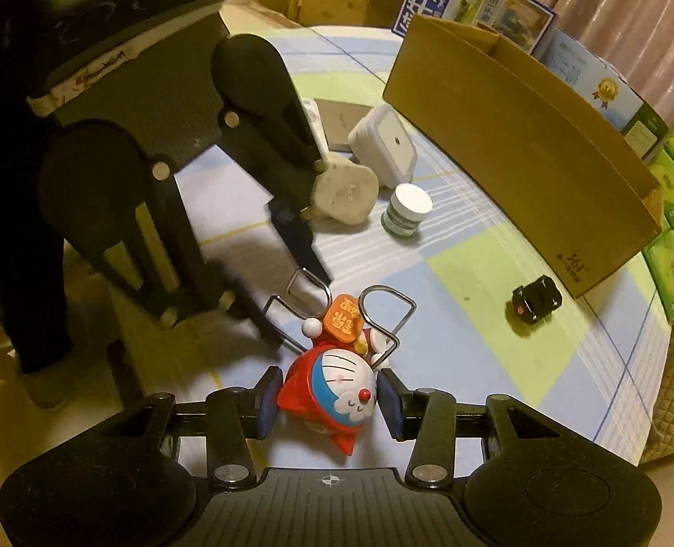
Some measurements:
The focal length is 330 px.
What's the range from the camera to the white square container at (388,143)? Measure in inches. 10 inches.
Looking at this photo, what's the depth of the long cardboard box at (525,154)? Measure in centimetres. 28 centimetres.
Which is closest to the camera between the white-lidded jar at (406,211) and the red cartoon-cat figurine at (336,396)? The red cartoon-cat figurine.
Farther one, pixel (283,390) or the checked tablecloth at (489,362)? The checked tablecloth at (489,362).
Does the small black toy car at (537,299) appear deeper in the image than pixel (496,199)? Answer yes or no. No.
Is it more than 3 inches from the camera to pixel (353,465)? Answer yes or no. Yes.
